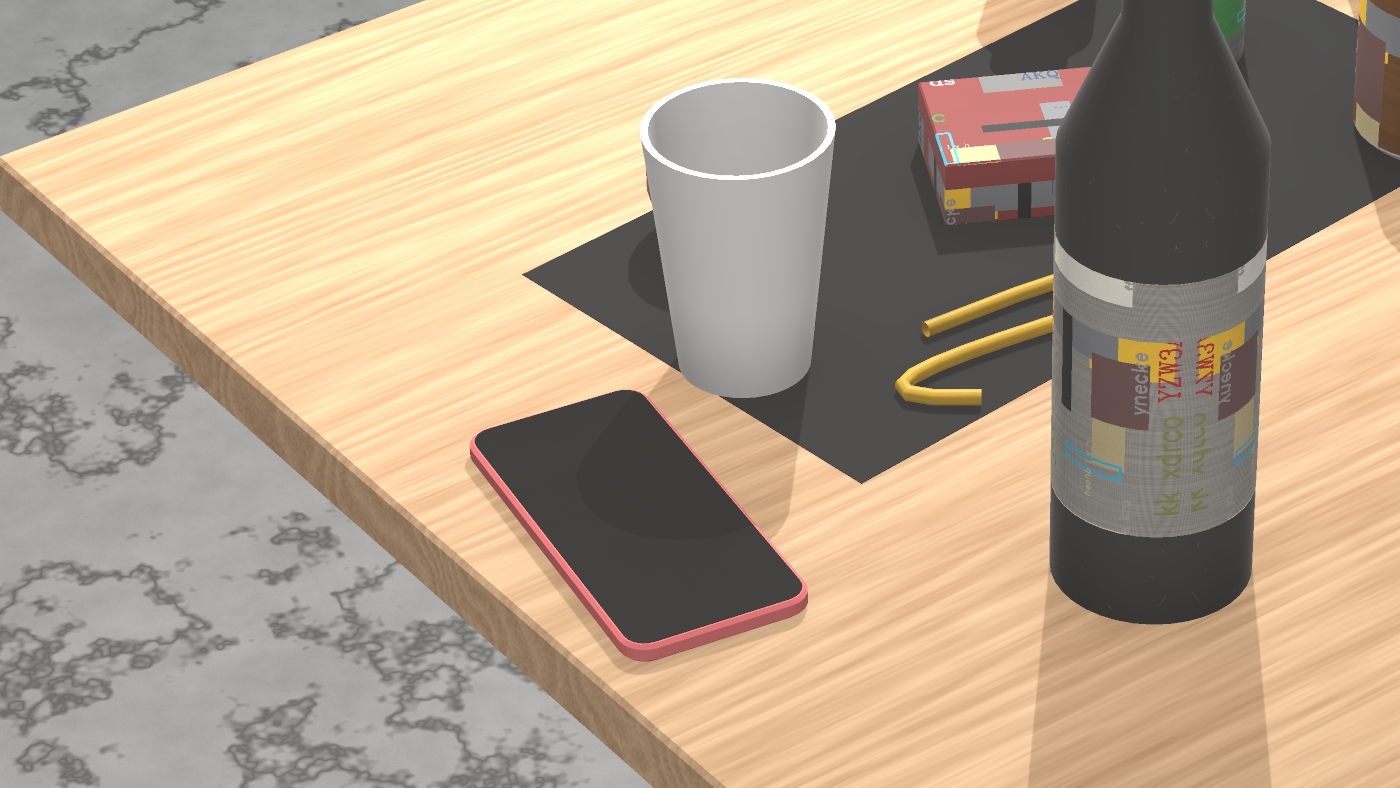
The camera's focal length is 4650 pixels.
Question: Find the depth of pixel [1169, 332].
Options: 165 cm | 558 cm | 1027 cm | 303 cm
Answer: 165 cm

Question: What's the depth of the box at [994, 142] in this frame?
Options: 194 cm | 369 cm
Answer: 194 cm

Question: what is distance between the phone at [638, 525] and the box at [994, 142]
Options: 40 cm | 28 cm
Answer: 28 cm

